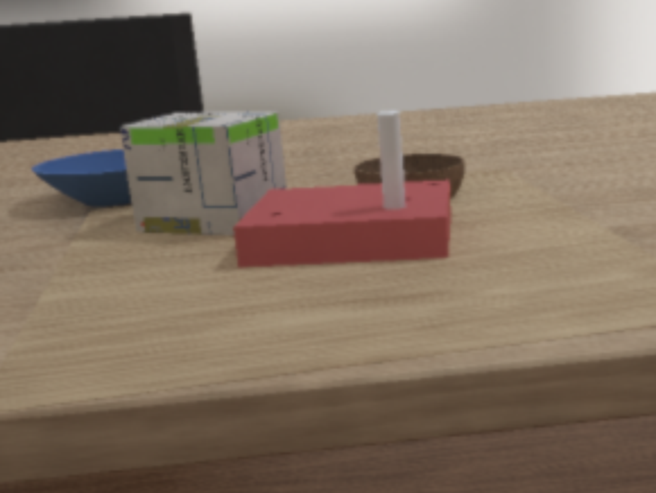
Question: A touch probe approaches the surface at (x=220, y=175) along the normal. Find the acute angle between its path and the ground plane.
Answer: Approx. 0°

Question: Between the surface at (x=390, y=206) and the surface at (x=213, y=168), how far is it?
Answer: Approx. 0.126 meters

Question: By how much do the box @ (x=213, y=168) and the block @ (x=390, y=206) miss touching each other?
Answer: Approx. 0.005 meters

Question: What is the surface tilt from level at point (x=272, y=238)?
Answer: Approx. 89°

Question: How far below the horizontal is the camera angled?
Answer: Approx. 14°

